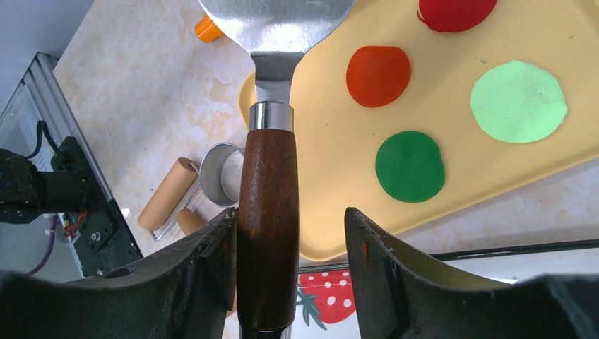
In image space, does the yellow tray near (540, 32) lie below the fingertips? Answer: no
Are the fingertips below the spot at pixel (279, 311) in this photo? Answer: no
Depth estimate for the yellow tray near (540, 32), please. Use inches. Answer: 9.4 inches
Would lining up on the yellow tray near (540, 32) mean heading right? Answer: yes
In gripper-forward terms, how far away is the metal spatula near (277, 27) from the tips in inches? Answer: 1.6 inches
